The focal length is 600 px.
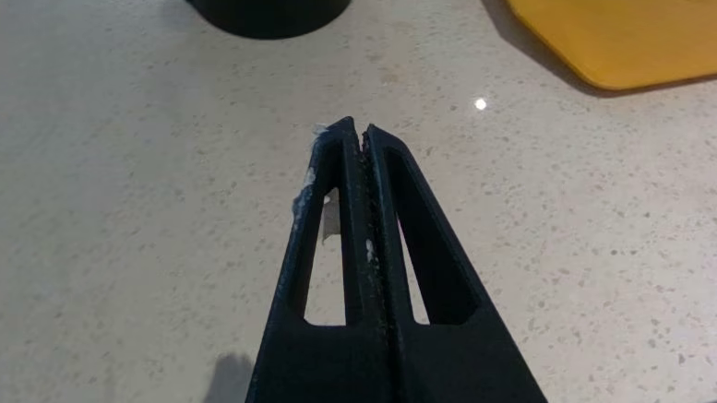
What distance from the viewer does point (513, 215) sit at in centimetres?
37.1

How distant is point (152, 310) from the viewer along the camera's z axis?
12.67 inches

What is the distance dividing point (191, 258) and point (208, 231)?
0.02 m

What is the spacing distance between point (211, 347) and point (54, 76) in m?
0.23

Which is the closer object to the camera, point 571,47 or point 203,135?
point 203,135

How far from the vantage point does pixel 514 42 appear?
45.1 centimetres

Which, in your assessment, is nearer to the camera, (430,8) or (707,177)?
(707,177)

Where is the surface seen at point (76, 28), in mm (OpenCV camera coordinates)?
(-214, -131, 432)

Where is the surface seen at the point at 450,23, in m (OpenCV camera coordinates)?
(0.068, -0.135, 0.457)

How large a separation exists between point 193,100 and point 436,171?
0.559ft

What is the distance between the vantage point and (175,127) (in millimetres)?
389

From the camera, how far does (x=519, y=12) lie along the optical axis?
0.43m

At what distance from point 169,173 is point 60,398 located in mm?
142

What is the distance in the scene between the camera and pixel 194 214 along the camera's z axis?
0.35 metres

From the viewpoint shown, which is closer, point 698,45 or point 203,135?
point 203,135

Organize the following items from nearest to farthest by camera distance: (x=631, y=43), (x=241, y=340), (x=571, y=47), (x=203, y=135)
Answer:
(x=241, y=340) < (x=203, y=135) < (x=571, y=47) < (x=631, y=43)

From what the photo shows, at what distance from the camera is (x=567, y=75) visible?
437 millimetres

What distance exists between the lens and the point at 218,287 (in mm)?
331

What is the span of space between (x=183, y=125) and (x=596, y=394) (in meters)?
0.29

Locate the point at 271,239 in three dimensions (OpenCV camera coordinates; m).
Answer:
(-0.052, 0.022, 0.351)

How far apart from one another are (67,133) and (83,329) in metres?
0.14

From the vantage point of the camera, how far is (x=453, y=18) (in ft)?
1.51

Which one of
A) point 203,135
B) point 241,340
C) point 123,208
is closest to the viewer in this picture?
point 241,340
